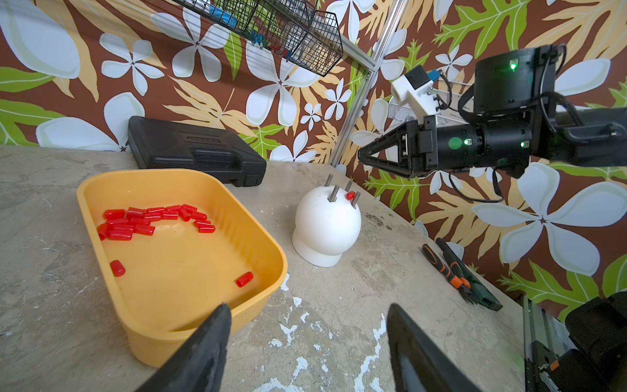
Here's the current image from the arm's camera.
If the gripper were to line up with the black case at pixel (168, 144), would it shift left or right?
To line up with the black case at pixel (168, 144), the gripper must shift left.
Would the hand remain short of the yellow tub at pixel (184, 266) following a 0.22 meters forward move along its axis?
nope
What left-right shift would put the TCP in line with the yellow tub at pixel (184, 266)? Measure in meters.
The left/right displacement of the yellow tub at pixel (184, 266) relative to the tool tip is 0.163 meters left.
Please estimate how far the black case at pixel (168, 144) lies ahead of the gripper tips along its pointing axis. Measure in meters.
To be level with the black case at pixel (168, 144), the gripper must still advance 0.331 meters.
